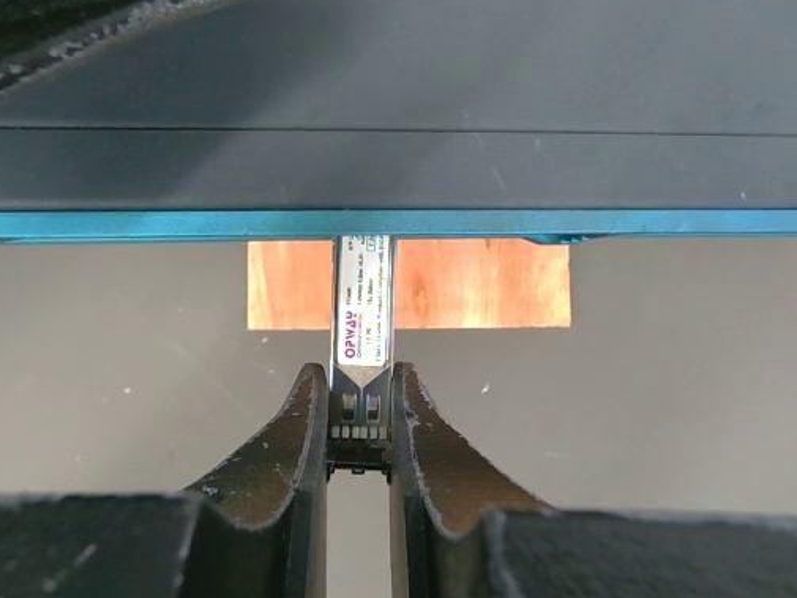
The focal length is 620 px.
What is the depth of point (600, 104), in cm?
12.8
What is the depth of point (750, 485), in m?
0.455
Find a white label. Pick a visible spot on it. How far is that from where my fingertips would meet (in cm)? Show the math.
Where the fingertips would meet: pixel (364, 373), depth ≈ 14.9 cm
White label: pixel (365, 261), depth ≈ 12.9 cm
Ahead = object depth - fingertip depth = 12.9 - 14.9 = -2.0 cm
Right of the fingertips ≈ 0.1 cm
Down from the fingertips ≈ -2.6 cm
Straight-line distance = √(ahead² + right² + down²) = √((-2.0)² + 0.1² + (-2.6)²) = 3.3 cm
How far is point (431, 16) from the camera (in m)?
0.124
